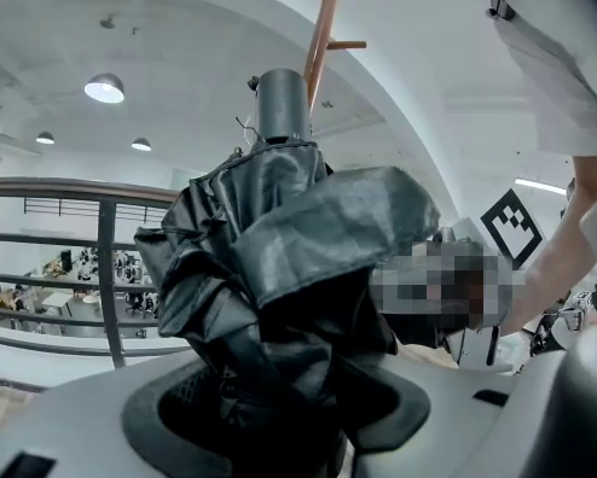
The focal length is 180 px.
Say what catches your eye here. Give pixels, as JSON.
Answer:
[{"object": "black folded umbrella", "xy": [276, 278]}, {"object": "dark-barred railing", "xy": [38, 193]}, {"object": "brown wooden coat stand", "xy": [322, 24]}]

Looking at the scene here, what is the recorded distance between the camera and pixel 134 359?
0.620m

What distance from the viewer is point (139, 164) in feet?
14.719

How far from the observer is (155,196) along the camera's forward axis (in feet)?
1.928

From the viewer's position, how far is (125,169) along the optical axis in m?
4.199

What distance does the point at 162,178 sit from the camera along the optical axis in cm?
507.8

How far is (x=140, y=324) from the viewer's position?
2.030 ft

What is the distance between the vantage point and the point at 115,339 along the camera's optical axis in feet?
1.704

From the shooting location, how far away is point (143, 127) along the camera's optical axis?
3.702 m

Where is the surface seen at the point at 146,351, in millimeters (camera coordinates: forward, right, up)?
(645, -776, -574)
